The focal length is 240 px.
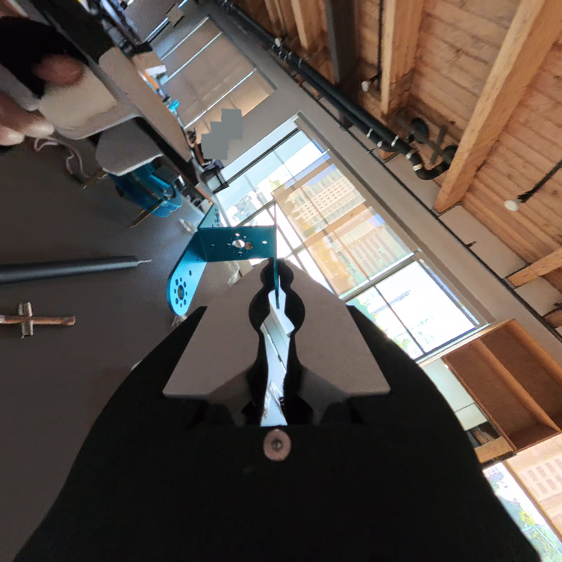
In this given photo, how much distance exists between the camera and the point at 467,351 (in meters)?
2.717

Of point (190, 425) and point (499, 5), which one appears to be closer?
point (190, 425)

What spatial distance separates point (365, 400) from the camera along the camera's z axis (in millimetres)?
62

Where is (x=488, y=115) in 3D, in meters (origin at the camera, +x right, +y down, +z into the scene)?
(1.650, -1.319, 1.879)

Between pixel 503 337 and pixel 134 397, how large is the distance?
3.646 metres

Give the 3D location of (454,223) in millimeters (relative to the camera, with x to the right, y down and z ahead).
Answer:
(2317, -771, 3145)

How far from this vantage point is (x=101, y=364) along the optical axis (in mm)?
206

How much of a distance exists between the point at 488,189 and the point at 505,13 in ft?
4.978

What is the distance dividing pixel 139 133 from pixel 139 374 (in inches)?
8.15

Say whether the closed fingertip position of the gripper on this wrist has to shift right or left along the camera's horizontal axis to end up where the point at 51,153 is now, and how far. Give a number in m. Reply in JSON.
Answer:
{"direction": "left", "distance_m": 0.290}

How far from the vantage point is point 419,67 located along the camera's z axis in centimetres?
253.0

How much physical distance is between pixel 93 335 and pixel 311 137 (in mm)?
5219

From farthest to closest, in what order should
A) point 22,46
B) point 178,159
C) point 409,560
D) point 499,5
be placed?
point 499,5
point 178,159
point 22,46
point 409,560

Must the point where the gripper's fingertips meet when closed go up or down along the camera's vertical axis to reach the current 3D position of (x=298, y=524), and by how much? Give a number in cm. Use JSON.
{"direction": "down", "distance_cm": 5.5}

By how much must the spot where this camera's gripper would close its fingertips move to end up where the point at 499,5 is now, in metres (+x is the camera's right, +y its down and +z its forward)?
(1.546, -1.939, 1.516)

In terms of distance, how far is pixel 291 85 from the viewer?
4878 mm

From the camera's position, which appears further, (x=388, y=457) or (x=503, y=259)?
(x=503, y=259)

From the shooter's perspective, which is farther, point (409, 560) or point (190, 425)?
point (190, 425)

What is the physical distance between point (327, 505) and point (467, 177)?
3550 mm

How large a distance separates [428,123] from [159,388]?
3870 mm

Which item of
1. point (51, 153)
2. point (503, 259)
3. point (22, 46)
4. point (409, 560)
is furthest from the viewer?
point (503, 259)

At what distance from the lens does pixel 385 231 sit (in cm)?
367.5

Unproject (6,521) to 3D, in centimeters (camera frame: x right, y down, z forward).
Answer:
(-14.0, 12.3, 12.0)

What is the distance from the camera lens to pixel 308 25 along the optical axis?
11.752 feet

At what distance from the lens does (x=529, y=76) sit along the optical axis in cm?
169.1

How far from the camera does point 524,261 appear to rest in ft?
9.084

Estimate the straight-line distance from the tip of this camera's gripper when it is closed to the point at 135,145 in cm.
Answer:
15.8
